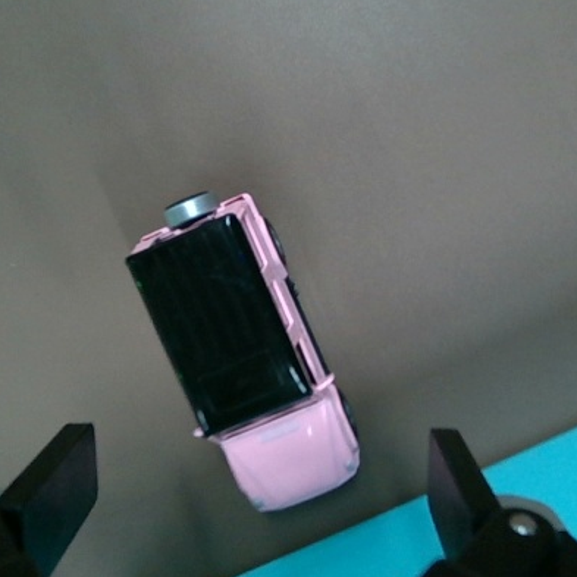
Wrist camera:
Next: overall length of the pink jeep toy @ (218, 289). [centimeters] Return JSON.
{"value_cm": 12.4}
